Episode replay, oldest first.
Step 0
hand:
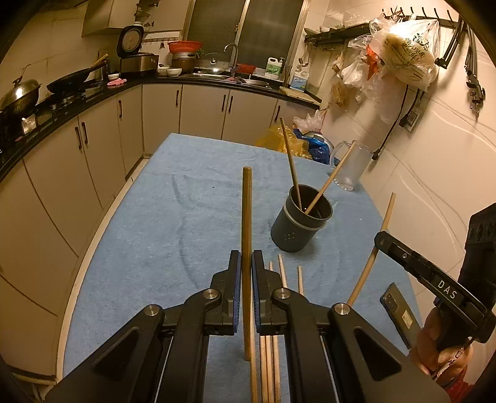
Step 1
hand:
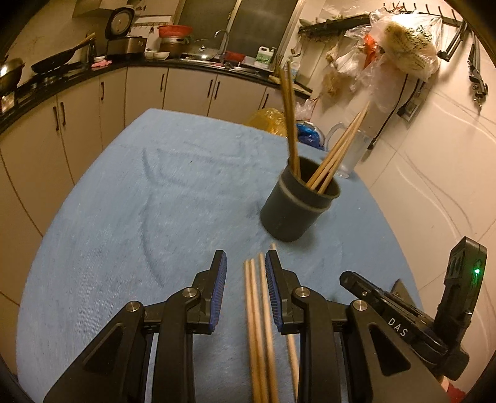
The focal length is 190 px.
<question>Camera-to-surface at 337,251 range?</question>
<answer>roughly 29.1 centimeters</answer>
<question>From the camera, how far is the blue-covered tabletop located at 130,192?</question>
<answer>roughly 24.3 centimeters</answer>
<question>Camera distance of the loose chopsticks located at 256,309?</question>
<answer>roughly 18.6 centimeters</answer>
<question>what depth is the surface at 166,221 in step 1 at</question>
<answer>roughly 23.4 centimeters</answer>
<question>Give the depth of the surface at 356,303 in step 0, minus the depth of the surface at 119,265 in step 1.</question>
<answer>11.1 centimeters</answer>
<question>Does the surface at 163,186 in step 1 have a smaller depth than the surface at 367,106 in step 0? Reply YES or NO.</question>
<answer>YES</answer>
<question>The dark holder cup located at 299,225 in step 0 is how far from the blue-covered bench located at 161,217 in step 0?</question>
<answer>roughly 24.3 centimeters</answer>
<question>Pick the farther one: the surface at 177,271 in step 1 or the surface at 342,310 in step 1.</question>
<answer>the surface at 177,271 in step 1</answer>
